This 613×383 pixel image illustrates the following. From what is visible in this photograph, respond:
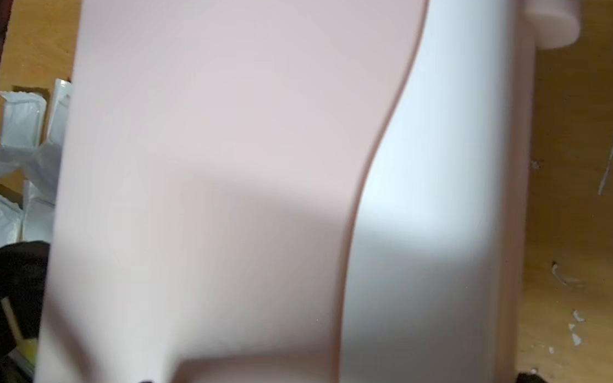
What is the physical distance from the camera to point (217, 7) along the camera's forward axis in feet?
0.347

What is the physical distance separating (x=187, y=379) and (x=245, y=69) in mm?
78

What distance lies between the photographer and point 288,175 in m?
0.089

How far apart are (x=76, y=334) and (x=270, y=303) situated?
3.14 inches

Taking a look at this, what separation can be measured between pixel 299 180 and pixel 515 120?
0.048 meters

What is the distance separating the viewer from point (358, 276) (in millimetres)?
78

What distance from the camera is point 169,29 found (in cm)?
11.5

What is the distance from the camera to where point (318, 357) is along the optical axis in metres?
0.081

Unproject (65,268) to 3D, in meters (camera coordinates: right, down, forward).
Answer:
(-0.083, 0.025, 0.134)

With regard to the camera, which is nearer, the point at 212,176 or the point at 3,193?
the point at 212,176

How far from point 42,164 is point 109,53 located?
39.6 centimetres

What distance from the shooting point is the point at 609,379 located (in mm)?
167

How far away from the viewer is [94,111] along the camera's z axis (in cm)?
13.1

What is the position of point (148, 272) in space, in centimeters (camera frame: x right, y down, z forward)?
(-4.5, 2.2, 11.1)

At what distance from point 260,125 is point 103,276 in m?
0.072

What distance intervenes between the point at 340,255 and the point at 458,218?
0.026m

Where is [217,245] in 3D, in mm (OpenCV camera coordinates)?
(-23, 13, 98)

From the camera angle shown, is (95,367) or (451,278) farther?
(95,367)

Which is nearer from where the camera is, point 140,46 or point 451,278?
point 451,278

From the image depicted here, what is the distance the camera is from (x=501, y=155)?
70mm

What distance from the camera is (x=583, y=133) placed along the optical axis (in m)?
0.181

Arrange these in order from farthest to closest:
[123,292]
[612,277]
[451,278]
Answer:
[612,277] → [123,292] → [451,278]

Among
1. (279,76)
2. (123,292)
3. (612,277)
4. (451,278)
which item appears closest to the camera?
(451,278)
